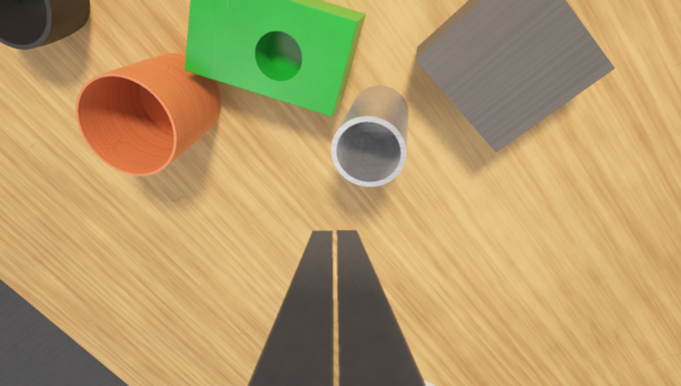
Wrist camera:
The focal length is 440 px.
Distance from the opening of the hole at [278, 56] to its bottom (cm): 2.1
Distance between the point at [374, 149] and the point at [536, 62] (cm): 9.2
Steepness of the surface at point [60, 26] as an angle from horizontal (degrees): 87
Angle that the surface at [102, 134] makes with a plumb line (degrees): 0
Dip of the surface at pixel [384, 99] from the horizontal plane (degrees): 89
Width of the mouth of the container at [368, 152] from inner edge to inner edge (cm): 3.1
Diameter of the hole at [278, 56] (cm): 2.5
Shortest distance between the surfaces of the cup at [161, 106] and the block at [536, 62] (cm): 11.9
